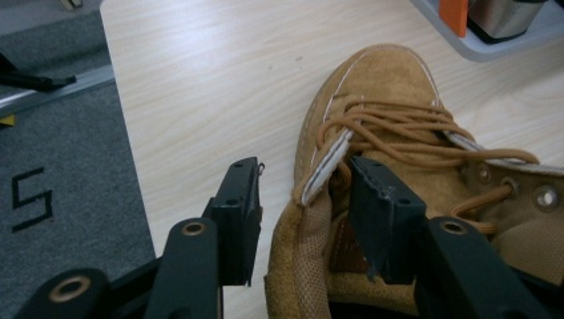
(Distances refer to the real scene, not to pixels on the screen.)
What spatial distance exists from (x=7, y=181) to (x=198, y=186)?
3.564 feet

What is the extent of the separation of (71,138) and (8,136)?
0.747 feet

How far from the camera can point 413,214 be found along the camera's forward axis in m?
0.072

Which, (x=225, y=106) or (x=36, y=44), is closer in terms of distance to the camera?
(x=225, y=106)

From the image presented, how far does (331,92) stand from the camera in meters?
0.211

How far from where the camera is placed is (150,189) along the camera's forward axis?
0.814 ft

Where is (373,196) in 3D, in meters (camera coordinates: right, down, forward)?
(0.026, 0.010, 0.082)

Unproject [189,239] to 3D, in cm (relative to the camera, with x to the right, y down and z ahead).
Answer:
(-2.1, 1.8, 6.4)

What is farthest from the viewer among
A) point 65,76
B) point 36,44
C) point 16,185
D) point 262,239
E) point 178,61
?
point 36,44

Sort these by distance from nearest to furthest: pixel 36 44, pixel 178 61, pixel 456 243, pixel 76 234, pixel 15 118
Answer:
pixel 456 243
pixel 178 61
pixel 76 234
pixel 15 118
pixel 36 44

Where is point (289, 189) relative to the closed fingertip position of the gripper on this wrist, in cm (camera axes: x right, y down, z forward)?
(-0.3, 1.8, 13.4)

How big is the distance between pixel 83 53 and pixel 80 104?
10.92 inches

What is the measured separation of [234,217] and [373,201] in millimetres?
39

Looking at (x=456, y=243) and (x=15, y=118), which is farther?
(x=15, y=118)

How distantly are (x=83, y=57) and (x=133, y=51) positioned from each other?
1.131 m

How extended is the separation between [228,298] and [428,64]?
0.975 feet

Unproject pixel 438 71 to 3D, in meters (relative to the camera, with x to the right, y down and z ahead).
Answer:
(0.164, -0.093, 0.301)

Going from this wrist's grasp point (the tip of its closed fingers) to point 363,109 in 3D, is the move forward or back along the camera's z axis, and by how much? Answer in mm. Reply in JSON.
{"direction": "forward", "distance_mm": 62}

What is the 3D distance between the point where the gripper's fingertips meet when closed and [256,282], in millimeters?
136

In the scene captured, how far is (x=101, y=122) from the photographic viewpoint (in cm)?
104.2

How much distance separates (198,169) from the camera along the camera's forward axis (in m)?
0.257

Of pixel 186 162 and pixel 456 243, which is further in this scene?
pixel 186 162

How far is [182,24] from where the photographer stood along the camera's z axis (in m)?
0.343

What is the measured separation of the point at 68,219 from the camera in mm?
884

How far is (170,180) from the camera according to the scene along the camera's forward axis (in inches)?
9.93

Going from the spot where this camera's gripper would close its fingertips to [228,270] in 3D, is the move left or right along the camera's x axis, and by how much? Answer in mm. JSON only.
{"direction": "left", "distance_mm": 24}

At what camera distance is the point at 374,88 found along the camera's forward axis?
198 millimetres
